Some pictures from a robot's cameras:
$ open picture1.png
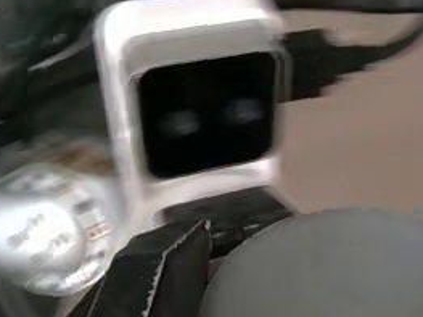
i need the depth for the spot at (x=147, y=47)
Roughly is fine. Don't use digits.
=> seventeen centimetres
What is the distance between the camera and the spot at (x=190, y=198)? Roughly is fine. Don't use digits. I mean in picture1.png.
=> nineteen centimetres
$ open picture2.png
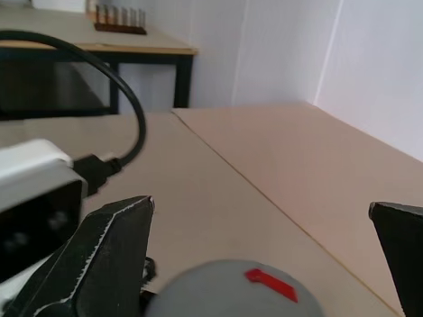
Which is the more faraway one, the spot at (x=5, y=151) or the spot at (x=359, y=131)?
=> the spot at (x=359, y=131)
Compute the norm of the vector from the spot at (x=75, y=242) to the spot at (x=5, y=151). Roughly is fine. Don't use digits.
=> nine centimetres
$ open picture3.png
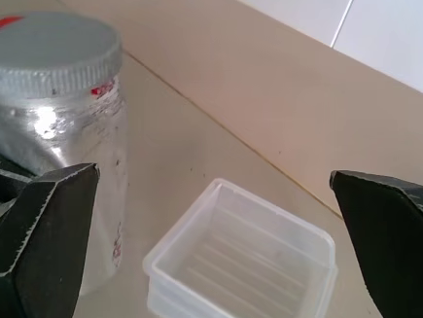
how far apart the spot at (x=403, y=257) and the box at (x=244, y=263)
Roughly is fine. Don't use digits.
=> twenty-two centimetres
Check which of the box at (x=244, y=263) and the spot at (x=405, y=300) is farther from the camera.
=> the box at (x=244, y=263)
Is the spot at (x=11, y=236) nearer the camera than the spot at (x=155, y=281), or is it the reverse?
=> the spot at (x=11, y=236)
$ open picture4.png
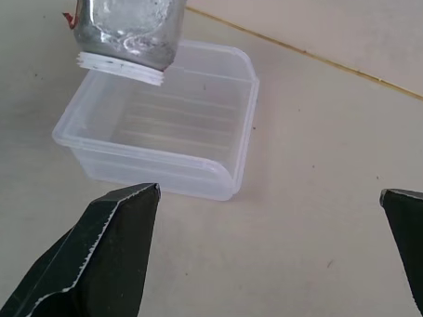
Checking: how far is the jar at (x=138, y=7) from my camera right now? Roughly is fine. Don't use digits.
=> sixteen centimetres
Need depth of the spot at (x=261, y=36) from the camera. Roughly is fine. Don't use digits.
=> thirty-four centimetres
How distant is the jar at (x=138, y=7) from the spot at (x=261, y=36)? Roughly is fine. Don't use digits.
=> twenty-one centimetres
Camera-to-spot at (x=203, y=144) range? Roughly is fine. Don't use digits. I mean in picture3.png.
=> forty centimetres
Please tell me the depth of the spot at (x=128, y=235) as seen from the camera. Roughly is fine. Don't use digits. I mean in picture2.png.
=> eight centimetres
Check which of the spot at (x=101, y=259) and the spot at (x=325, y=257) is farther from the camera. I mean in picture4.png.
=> the spot at (x=325, y=257)
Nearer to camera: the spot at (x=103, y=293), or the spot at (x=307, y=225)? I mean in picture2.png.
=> the spot at (x=103, y=293)
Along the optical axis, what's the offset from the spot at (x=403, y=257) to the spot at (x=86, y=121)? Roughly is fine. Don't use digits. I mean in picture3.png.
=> six centimetres
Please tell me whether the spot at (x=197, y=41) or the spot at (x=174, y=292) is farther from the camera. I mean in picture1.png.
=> the spot at (x=197, y=41)
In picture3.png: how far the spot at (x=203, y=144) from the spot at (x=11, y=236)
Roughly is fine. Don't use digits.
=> thirty-four centimetres
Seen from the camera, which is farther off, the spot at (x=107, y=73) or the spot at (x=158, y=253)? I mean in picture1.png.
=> the spot at (x=107, y=73)
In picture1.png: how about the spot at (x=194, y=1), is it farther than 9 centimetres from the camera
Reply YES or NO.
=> YES
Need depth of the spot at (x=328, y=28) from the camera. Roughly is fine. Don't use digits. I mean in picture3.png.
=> seventy-five centimetres
